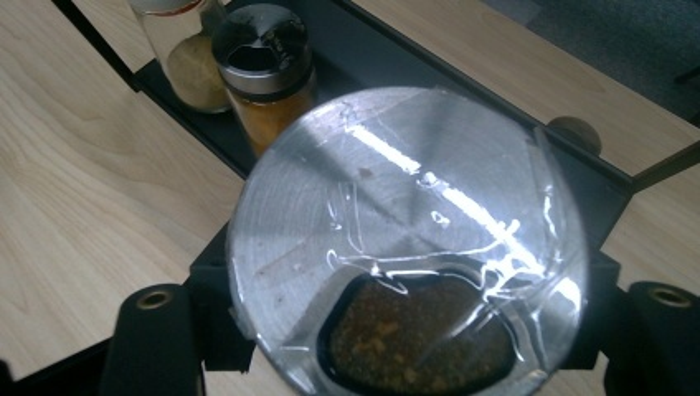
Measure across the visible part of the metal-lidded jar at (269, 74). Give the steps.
Physical size ~ 5.6 cm
Edges: (227, 89), (310, 60)
Size in pixels = sqrt((310 - 227)**2 + (89 - 60)**2) = 88 px
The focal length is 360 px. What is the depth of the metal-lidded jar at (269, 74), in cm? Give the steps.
Depth = focal length * physical size / size in pixels = 360 * 5.6 / 88 = 22.9 cm
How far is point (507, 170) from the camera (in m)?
0.076
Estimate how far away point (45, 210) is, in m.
0.311
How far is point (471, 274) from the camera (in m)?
0.069
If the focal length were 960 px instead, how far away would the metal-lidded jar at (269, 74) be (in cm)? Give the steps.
Depth = focal length * physical size / size in pixels = 960 * 5.6 / 88 = 61.1 cm
